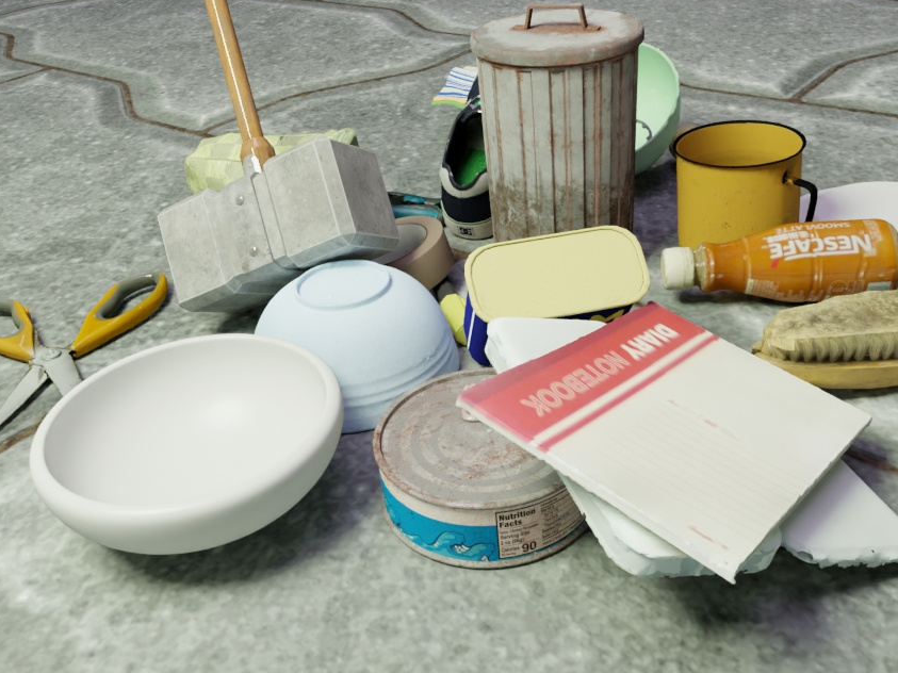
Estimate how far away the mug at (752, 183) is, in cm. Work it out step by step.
Opposite edges: (676, 187), (815, 187)
Physical span ≈ 11.1 cm
Apparent span = 815 − 676 = 139 px
Focal length ≈ 980 px
Distance = focal length × physical span / apparent span = 980 × 11.1 / 139 = 78.3 cm
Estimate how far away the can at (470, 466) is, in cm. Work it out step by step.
Opposite edges: (409, 391), (515, 566)
Physical span ≈ 11.9 cm
Apparent span = √((515 − 409)² + (566 − 391)²) = 205 px
Distance = focal length × physical span / apparent span = 980 × 11.9 / 205 = 56.9 cm
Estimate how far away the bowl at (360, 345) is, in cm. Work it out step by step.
Opposite edges: (304, 271), (412, 389)
Physical span ≈ 11.2 cm
Apparent span = √((412 − 304)² + (389 − 271)²) = 160 px
Distance = focal length × physical span / apparent span = 980 × 11.2 / 160 = 68.6 cm
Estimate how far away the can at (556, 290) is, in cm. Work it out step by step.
Opposite edges: (463, 321), (644, 255)
Physical span ≈ 13.1 cm
Apparent span = √((644 − 463)² + (321 − 255)²) = 193 px
Distance = focal length × physical span / apparent span = 980 × 13.1 / 193 = 66.5 cm
